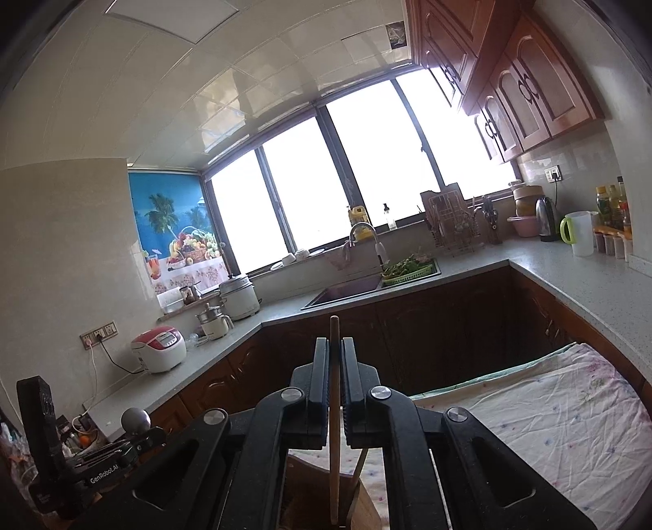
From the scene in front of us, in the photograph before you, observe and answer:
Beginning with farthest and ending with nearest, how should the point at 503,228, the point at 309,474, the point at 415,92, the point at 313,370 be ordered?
the point at 415,92 → the point at 503,228 → the point at 309,474 → the point at 313,370

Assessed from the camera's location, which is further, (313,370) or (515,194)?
(515,194)

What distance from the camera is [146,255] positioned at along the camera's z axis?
1478mm

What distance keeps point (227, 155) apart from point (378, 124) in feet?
4.724

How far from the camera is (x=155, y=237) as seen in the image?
1587 mm

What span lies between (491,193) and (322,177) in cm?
133.5

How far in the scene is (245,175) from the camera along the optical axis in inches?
83.71

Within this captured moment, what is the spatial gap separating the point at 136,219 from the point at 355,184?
172.0 centimetres

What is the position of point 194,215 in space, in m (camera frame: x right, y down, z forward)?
(-1.268, -0.594, 2.035)

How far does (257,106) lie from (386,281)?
1627 mm

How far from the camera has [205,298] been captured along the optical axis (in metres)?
1.779

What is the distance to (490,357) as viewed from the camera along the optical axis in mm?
1101

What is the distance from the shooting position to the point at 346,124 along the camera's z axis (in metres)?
1.742

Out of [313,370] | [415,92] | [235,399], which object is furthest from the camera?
[415,92]

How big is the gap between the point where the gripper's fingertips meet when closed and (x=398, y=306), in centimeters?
112.1

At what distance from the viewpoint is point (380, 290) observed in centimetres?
126.2

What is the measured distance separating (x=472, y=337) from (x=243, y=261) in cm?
206.9

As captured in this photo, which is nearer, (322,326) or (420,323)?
(420,323)

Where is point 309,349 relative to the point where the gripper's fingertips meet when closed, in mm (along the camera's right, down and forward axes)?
(-127, 368, 1290)

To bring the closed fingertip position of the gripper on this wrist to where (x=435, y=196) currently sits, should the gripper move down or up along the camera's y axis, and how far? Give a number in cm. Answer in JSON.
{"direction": "up", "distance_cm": 54.6}

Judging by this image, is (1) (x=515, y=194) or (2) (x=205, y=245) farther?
(2) (x=205, y=245)

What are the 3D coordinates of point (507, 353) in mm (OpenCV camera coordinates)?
(939, 394, 1062)

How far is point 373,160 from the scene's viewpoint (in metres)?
1.757

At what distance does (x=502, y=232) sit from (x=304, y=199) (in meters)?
1.541

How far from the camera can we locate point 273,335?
1.483 m

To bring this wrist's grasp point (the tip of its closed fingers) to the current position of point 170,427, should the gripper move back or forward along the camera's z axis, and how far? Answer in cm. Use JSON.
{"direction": "forward", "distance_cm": 62.1}

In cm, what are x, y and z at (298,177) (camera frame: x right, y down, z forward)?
(-27.6, -86.8, 199.0)
